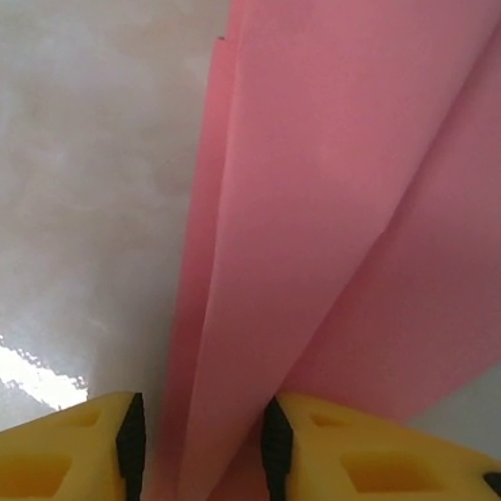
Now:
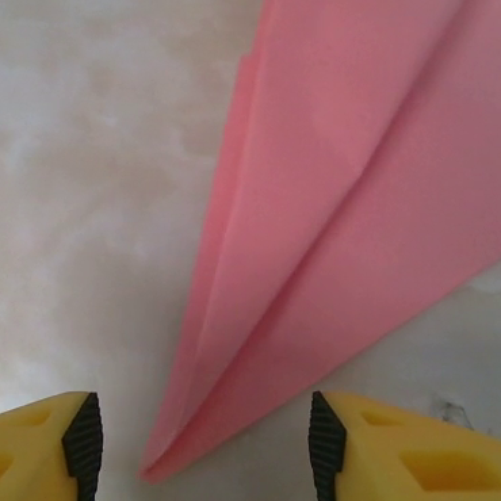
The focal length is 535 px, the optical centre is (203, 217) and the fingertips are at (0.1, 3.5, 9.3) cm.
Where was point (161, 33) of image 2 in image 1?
[109, 24]
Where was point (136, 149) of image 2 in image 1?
[95, 195]
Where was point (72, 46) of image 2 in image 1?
out of view
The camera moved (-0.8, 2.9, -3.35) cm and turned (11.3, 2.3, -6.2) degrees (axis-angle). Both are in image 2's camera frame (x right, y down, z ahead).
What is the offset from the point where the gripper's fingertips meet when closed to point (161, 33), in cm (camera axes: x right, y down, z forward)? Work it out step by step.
Match in image 1: (109, 24)
Lens distortion: small
With the camera's turn undone = (109, 24) rotated by (-11.3, -2.3, 6.2) degrees = (107, 126)
Shift in y = 126 − 33 = 93 px
Pixels from centre = 126 − 217 = -91 px
Depth = (focal length × move down − pixels from centre × move ahead) / shift = (535 × 2.9 − (-91) × (-3.35)) / 93 = (1551.5 − 304.85) / 93 = 1246.65 / 93 = 13.4 cm
Right of the camera = (x − centre x) × depth / focal length = (161 − 203) × 13.4 / 535 = -1.1 cm
Down from the camera = (y − centre y) × depth / focal length = (33 − 217) × 13.4 / 535 = -4.6 cm
From the fingertips = (right, down, depth) − fingertips = (-1.1, -4.6, 13.4) − (0.1, 3.5, 9.3) = (-1.2, -8.1, 4.1) cm
If I closed now, would that point be between the fingertips? no
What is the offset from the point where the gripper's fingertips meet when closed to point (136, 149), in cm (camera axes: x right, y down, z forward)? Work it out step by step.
Match in image 1: (95, 195)
Lens distortion: small
With the camera's turn undone = (95, 195) rotated by (-11.3, -2.3, 6.2) degrees = (69, 288)
Shift in y = 288 − 149 = 139 px
Pixels from centre = 288 − 217 = 71 px
Depth = (focal length × move down − pixels from centre × move ahead) / shift = (535 × 2.9 − 71 × (-3.35)) / 139 = (1551.5 − (-237.85)) / 139 = 1789.35 / 139 = 12.9 cm
Right of the camera = (x − centre x) × depth / focal length = (136 − 203) × 12.9 / 535 = -1.6 cm
Down from the camera = (y − centre y) × depth / focal length = (149 − 217) × 12.9 / 535 = -1.6 cm
From the fingertips = (right, down, depth) − fingertips = (-1.6, -1.6, 12.9) − (0.1, 3.5, 9.3) = (-1.7, -5.1, 3.6) cm
If I closed now, would that point be between the fingertips? no
